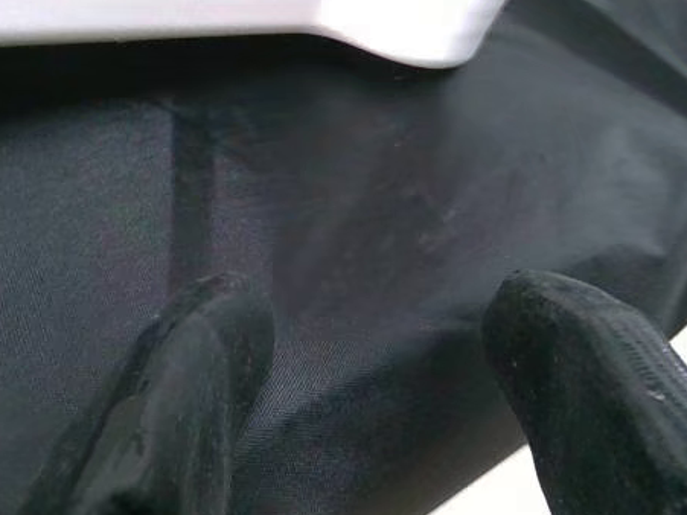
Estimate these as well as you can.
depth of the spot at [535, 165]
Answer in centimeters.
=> 17.6
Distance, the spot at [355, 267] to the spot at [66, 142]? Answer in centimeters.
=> 6.9
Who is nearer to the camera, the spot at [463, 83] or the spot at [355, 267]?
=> spot at [355, 267]
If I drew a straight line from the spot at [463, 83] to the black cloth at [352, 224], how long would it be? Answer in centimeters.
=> 8.0
